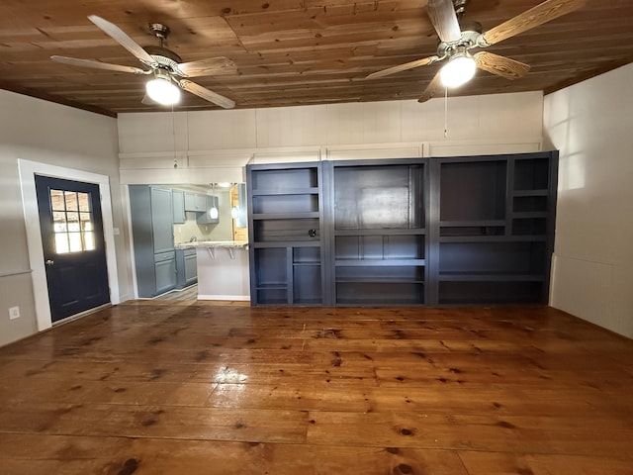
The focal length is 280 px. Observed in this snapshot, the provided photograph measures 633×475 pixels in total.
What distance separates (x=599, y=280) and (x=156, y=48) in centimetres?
496

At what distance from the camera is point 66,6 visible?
2076 millimetres

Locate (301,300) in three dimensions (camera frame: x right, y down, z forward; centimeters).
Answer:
(-23, 95, 427)

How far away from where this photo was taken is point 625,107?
9.51 feet

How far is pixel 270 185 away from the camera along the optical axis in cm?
427

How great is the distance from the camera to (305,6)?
7.03ft

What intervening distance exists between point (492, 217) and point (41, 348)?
5595 millimetres

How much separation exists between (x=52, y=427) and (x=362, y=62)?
3.92 m

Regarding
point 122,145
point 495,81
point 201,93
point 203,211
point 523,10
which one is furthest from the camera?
point 203,211

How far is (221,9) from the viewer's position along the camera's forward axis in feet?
7.02

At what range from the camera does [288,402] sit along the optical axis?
6.37 feet

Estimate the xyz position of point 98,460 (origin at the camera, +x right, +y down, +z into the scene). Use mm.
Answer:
(-1163, 1190, 1505)

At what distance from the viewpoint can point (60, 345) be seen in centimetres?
295

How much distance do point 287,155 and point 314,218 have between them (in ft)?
3.54

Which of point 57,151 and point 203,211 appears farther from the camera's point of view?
point 203,211

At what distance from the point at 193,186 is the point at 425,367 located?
19.2ft

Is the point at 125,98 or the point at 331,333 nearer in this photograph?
the point at 331,333

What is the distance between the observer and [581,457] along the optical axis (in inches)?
57.7

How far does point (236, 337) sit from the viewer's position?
304 centimetres

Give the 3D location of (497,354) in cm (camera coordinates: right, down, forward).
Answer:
(163, 106, 255)

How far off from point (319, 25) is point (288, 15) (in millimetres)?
283

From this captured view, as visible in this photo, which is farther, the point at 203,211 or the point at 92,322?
the point at 203,211

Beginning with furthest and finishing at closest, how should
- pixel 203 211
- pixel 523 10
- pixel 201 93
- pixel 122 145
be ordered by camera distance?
pixel 203 211 > pixel 122 145 > pixel 201 93 > pixel 523 10
